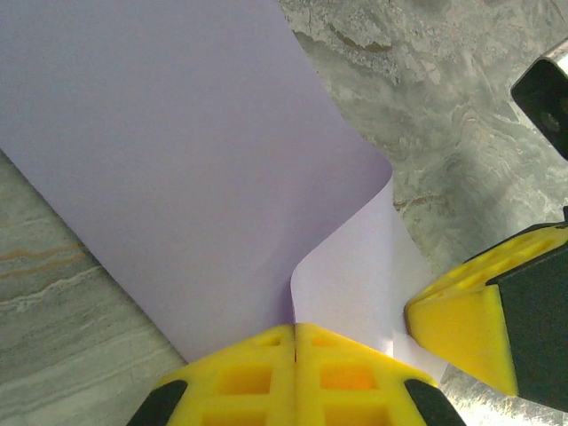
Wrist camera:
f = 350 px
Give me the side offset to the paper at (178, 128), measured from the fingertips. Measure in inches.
1.3 in left
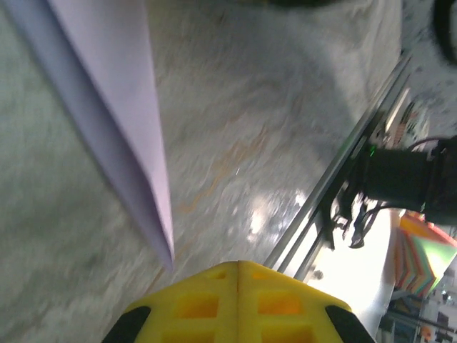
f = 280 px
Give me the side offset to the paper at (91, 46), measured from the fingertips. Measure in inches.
1.8 in left
